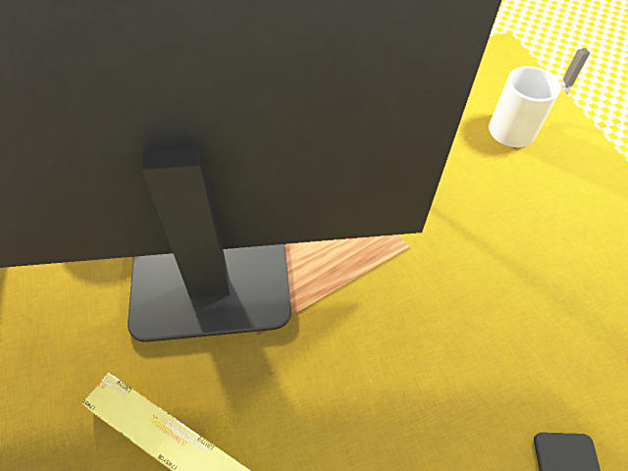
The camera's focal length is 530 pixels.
<question>how far away is the monitor at (224, 139) from the spot at (96, 391)</question>
<answer>About 34.2cm.</answer>
<question>how far away is the spot at (270, 231) from the mug at (522, 111)</question>
<answer>About 47.7cm.</answer>
<question>how far away is the spot at (142, 260) from the spot at (273, 328)</question>
<answer>About 21.7cm.</answer>
<question>how far away is the spot at (364, 270) from the spot at (574, 449)</question>
<answer>About 34.4cm.</answer>
<question>Is the spot at (328, 221) further back in the scene than the mug at (522, 111)? Return a boolean.</question>
<answer>False</answer>
<question>Need depth of the monitor at (224, 139) from the camera.</question>
<answer>About 52.5cm.</answer>
